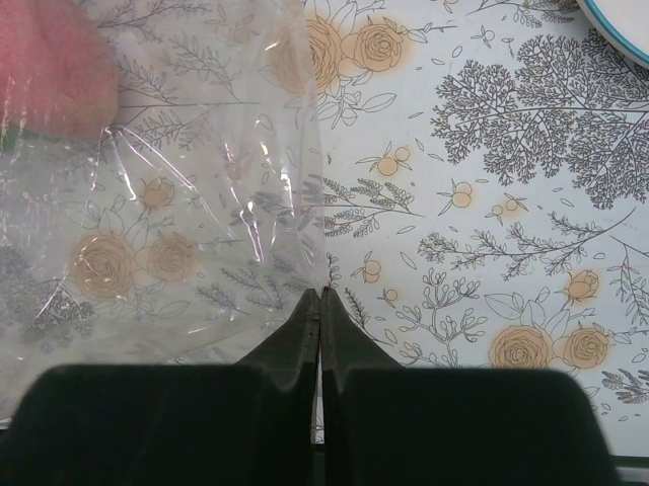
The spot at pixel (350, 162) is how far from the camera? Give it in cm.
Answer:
Roughly 23.0 centimetres from the viewpoint.
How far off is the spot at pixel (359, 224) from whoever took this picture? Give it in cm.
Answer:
It's 23.4 centimetres away.
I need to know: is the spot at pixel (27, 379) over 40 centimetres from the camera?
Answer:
no
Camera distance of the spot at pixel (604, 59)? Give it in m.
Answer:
The camera is 0.223 metres from the spot at pixel (604, 59).
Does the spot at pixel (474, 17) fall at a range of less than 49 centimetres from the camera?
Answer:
yes
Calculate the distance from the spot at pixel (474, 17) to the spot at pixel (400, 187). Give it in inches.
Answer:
It comes to 4.1 inches.
